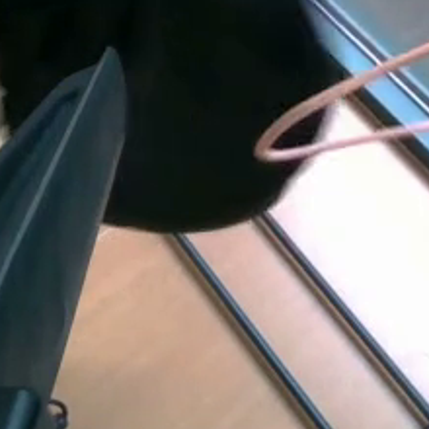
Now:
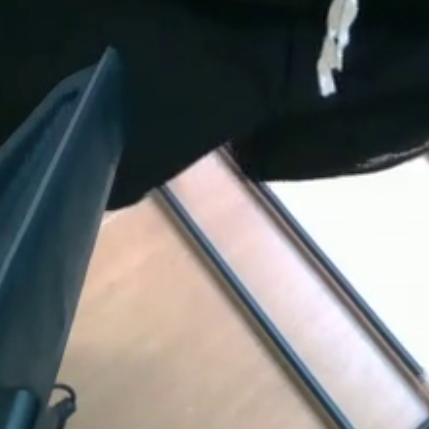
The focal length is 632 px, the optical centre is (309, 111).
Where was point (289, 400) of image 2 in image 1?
[281, 416]
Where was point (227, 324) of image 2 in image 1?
[219, 340]
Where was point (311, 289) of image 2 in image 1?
[303, 305]
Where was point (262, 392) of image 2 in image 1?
[254, 408]
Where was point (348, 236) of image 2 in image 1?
[340, 252]
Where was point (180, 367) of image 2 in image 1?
[172, 383]
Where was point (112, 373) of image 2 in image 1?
[103, 389]
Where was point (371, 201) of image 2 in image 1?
[364, 217]
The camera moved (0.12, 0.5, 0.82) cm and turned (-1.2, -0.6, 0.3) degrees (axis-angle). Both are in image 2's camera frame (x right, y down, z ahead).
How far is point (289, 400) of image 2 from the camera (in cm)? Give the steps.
In image 1: (281, 416)
Lens distortion: small
Corrected for the turn = (281, 416) rotated by (1.2, 0.6, -0.3) degrees = (289, 400)
Parallax in x = 289 - 289 = 0 px, too small to triangulate
Estimated depth ≈ 107.3 cm
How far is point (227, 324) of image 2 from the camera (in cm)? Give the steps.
In image 1: (219, 340)
Lens distortion: small
Corrected for the turn = (219, 340) rotated by (1.2, 0.6, -0.3) degrees = (228, 325)
Parallax in x = 228 - 227 = 1 px, too small to triangulate
Estimated depth ≈ 112.1 cm
